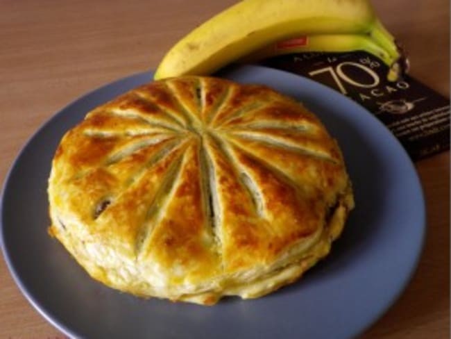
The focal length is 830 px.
Tell me how far into the scene the chocolate bar package located at (379, 96) sits, measured from the camera.
=> Around 57.4cm.
Please work out how wide the glazed pastry crust located at (198, 191) is.
=> Around 16.6cm.
